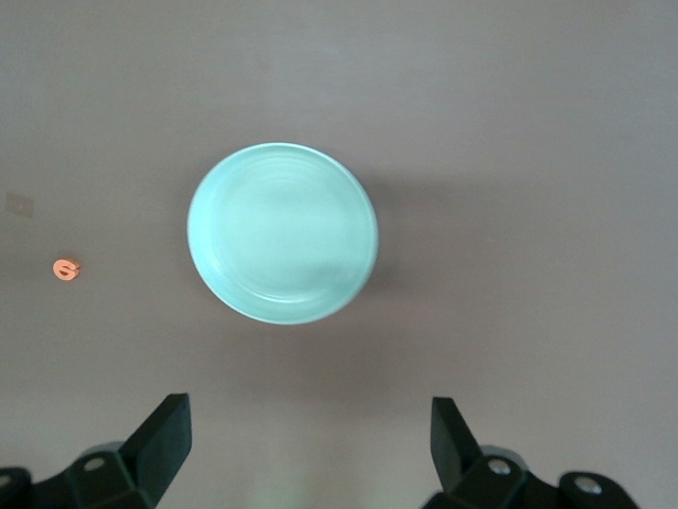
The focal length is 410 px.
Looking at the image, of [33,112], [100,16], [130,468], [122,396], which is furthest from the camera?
[122,396]

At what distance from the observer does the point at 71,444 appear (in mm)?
557

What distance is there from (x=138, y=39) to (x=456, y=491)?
1.534 feet

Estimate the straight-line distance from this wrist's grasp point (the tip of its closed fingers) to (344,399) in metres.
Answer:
0.382

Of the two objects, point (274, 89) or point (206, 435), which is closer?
point (274, 89)

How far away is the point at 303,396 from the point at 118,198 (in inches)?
12.68

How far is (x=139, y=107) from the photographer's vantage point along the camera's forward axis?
1.383 ft

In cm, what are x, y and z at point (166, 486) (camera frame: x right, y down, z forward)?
(-5.5, 7.2, 12.7)

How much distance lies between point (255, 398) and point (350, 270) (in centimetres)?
21.7

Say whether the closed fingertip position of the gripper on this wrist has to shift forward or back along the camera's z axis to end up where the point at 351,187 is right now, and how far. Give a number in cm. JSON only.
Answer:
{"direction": "forward", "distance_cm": 26.2}

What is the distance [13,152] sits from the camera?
1.436 ft

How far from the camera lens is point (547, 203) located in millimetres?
444

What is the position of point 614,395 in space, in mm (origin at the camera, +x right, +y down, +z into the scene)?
(346, 176, 514)

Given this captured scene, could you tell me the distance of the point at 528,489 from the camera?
10.0 cm

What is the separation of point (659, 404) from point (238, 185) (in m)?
0.583

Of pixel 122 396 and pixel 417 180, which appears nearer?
pixel 417 180

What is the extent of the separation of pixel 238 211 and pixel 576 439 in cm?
51.9

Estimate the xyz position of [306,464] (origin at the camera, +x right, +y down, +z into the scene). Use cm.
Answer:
(-4.8, 28.6, 55.9)

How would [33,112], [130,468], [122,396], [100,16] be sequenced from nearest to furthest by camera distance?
[130,468], [100,16], [33,112], [122,396]

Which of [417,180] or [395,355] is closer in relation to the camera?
[417,180]

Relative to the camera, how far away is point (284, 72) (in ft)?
1.342

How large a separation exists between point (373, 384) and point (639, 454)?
0.370m

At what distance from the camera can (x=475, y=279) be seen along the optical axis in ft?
1.548

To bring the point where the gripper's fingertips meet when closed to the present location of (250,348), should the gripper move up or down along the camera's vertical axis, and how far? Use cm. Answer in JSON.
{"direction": "down", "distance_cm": 5.4}

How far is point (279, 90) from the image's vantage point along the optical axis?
414 mm

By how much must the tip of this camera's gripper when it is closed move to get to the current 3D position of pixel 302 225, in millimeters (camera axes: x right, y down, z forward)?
(-32, -94, 287)

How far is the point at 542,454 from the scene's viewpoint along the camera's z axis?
54.3 centimetres
